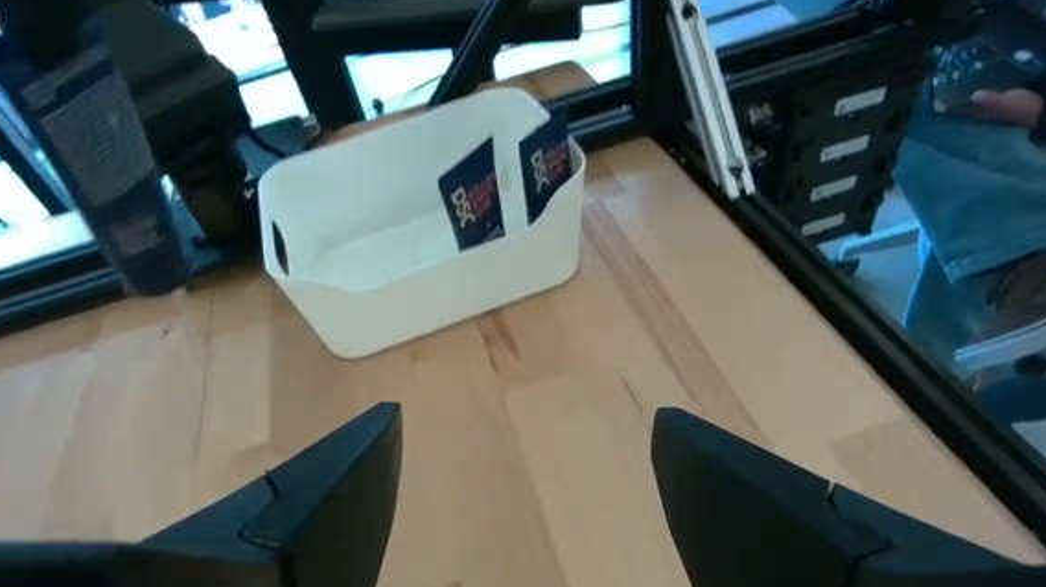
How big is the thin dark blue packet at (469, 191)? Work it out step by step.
Physical size ≈ 5.4 cm
Edges: (465, 156), (476, 246)
Size in pixels = √((476 − 465)² + (246 − 156)²) = 91 px
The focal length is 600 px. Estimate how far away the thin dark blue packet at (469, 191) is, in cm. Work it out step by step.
Distance = focal length × physical size / size in pixels = 600 × 5.4 / 91 = 35.6 cm
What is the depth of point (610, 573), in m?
0.267
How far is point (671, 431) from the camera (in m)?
0.097
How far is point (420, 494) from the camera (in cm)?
31.3
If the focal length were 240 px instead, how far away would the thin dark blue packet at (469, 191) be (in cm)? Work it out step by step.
Distance = focal length × physical size / size in pixels = 240 × 5.4 / 91 = 14.2 cm
